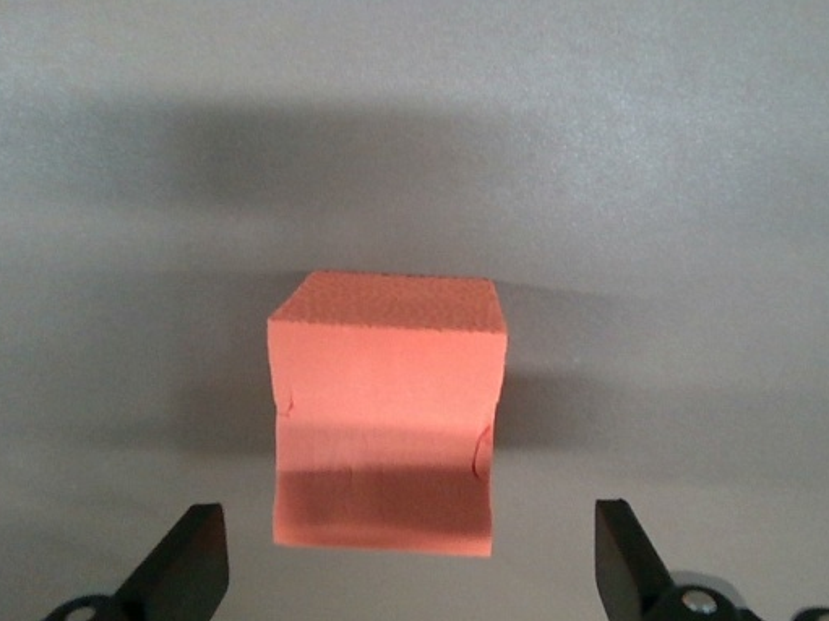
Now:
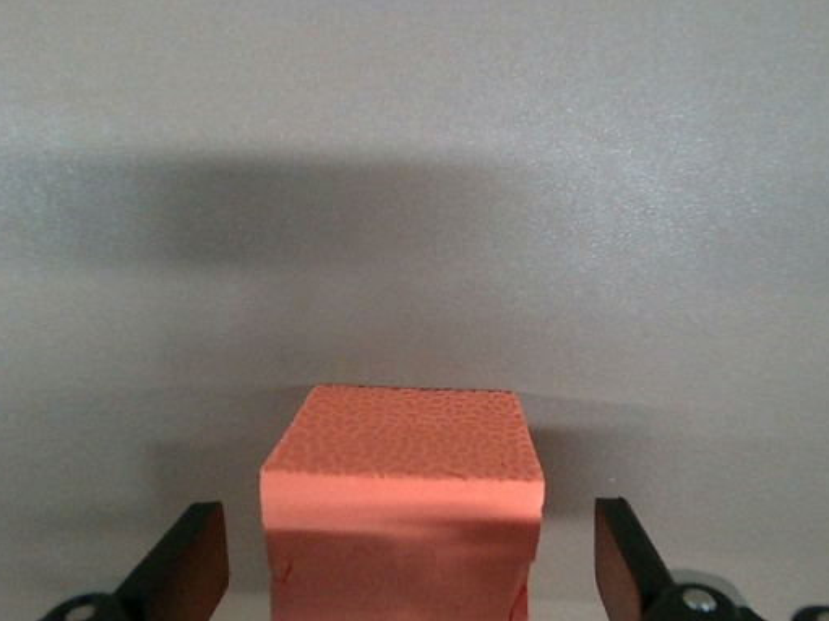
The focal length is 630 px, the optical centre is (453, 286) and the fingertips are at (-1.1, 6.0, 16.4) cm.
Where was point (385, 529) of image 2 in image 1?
[372, 369]
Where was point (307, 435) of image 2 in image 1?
[307, 301]
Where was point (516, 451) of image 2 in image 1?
[486, 315]
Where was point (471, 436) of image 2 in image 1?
[448, 305]
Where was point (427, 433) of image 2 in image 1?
[410, 303]
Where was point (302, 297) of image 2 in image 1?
[305, 209]
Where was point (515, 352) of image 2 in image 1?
[493, 247]
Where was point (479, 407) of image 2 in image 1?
[458, 288]
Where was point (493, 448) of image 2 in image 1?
[467, 313]
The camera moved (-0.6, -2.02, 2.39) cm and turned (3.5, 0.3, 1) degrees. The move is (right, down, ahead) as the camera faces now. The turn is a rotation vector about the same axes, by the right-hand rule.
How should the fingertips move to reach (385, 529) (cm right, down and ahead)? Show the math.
Match in image 1: (372, 369)
Lens distortion: small
Without the rotation = (372, 369) rotated by (-3.5, -0.3, -1) degrees = (370, 410)
Shift in y = 410 − 529 = -119 px
Pixels from centre = 410 − 286 = 124 px
Depth = (focal length × move down − pixels from centre × move ahead) / shift = (630 × (-2.02) − 124 × 2.39) / (-119) = (-1272.6 − 296.36) / (-119) = -1568.96 / (-119) = 13.2 cm
Right of the camera = (x − centre x) × depth / focal length = (385 − 453) × 13.2 / 630 = -1.4 cm
Down from the camera = (y − centre y) × depth / focal length = (529 − 286) × 13.2 / 630 = 5.1 cm
Offset = (right, down, depth) − fingertips = (-1.4, 5.1, 13.2) − (-1.1, 6.0, 16.4) = (-0.3, -0.9, -3.2) cm
Between the fingers? maybe
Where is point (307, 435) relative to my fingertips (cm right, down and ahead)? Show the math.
Match in image 1: (307, 301)
Lens distortion: small
Without the rotation = (307, 301) rotated by (-3.5, -0.3, -1) degrees = (304, 342)
Shift in y = 342 − 435 = -93 px
Pixels from centre = 342 − 286 = 56 px
Depth = (focal length × move down − pixels from centre × move ahead) / shift = (630 × (-2.02) − 56 × 2.39) / (-93) = (-1272.6 − 133.84) / (-93) = -1406.44 / (-93) = 15.1 cm
Right of the camera = (x − centre x) × depth / focal length = (307 − 453) × 15.1 / 630 = -3.5 cm
Down from the camera = (y − centre y) × depth / focal length = (435 − 286) × 15.1 / 630 = 3.6 cm
Offset = (right, down, depth) − fingertips = (-3.5, 3.6, 15.1) − (-1.1, 6.0, 16.4) = (-2.4, -2.4, -1.3) cm
Between the fingers? no
